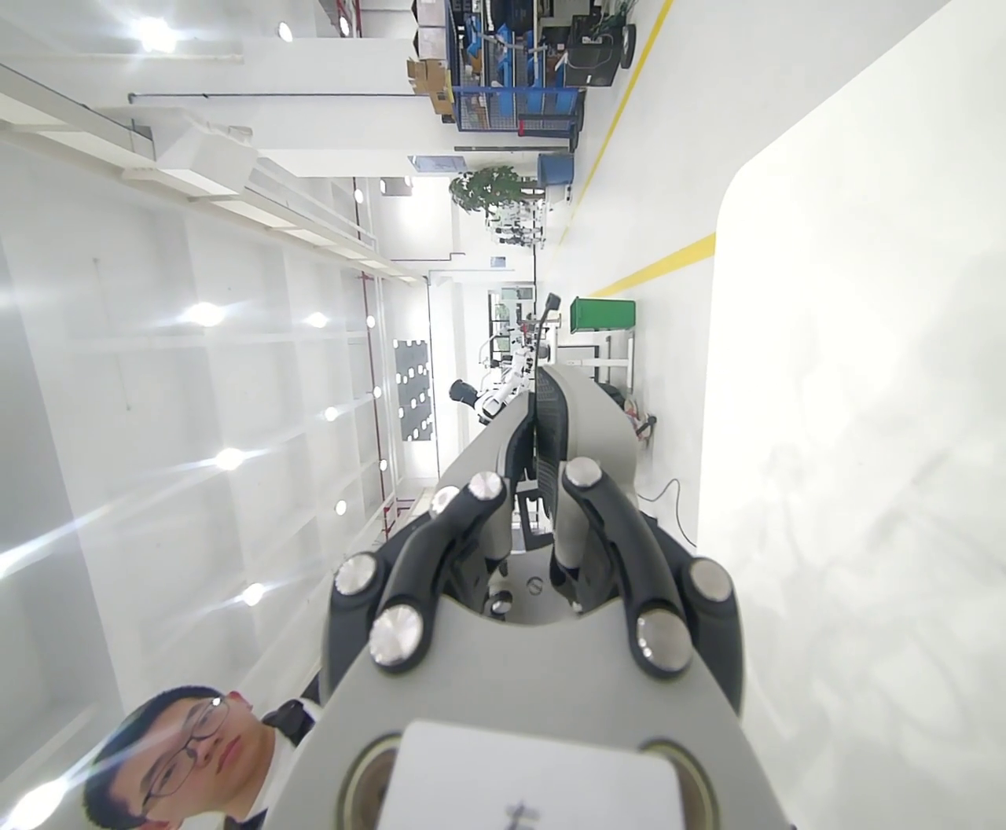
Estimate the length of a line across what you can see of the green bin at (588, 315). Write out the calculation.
Real size ≈ 48.0 cm
Opposite edges: (570, 315), (635, 315)
Size in the image = 635 − 570 = 65 px
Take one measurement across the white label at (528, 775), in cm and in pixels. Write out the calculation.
Real size ≈ 3.6 cm
Opposite edges: (392, 775), (675, 775)
Size in the image = 675 − 392 = 283 px
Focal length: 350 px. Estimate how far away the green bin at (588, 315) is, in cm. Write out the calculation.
Depth = focal length × real size ÷ size in the image = 350 × 48.0 ÷ 65 = 258.5 cm
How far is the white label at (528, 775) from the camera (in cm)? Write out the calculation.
Depth = focal length × real size ÷ size in the image = 350 × 3.6 ÷ 283 = 4.5 cm
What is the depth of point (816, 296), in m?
0.269
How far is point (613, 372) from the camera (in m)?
3.083
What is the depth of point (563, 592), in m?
0.180
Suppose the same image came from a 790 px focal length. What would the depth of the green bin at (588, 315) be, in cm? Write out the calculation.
Depth = focal length × real size ÷ size in the image = 790 × 48.0 ÷ 65 = 583.4 cm
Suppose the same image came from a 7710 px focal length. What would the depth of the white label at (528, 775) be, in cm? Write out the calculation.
Depth = focal length × real size ÷ size in the image = 7710 × 3.6 ÷ 283 = 98.1 cm
